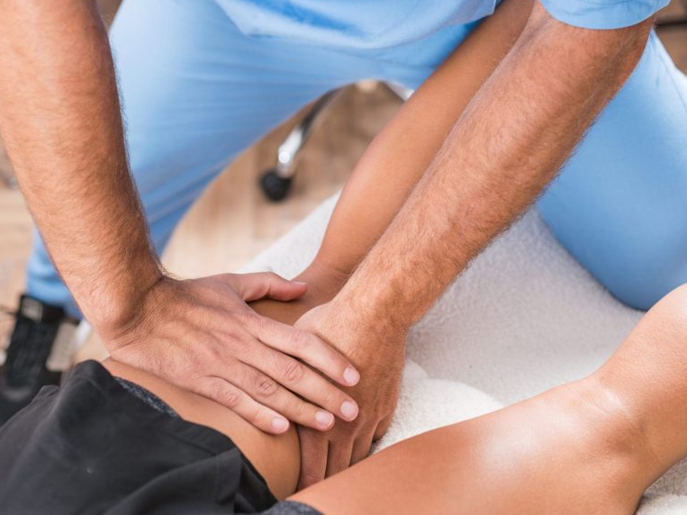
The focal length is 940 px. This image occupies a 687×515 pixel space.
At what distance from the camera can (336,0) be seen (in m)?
1.20

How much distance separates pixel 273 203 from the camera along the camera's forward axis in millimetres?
2315

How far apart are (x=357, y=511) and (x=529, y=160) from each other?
440 mm

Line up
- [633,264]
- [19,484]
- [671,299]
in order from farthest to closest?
[633,264] > [671,299] > [19,484]

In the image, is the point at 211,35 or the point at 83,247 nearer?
the point at 83,247

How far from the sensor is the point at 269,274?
1.15 meters

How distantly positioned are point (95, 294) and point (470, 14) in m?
0.59

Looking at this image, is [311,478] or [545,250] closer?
[311,478]

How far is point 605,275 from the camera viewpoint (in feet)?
4.20

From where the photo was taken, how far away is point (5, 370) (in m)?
1.73

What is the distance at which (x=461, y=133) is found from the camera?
1.07 metres

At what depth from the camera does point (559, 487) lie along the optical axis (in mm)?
864

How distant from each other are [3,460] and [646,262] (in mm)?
867

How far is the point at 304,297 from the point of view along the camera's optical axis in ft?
3.82

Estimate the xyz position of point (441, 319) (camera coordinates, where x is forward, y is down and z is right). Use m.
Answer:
(1.22, 0.08, 0.13)

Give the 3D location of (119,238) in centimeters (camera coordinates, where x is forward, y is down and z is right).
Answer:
(109, -2, -26)

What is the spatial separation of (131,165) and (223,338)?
562mm

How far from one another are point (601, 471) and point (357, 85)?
1.88m

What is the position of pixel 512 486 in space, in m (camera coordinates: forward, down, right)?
(0.85, 0.21, 0.15)

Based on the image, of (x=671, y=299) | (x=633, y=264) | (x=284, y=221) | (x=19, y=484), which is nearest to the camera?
(x=19, y=484)

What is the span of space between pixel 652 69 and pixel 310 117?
1.17 m

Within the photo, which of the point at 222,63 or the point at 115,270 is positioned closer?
the point at 115,270

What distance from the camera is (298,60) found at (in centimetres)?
140
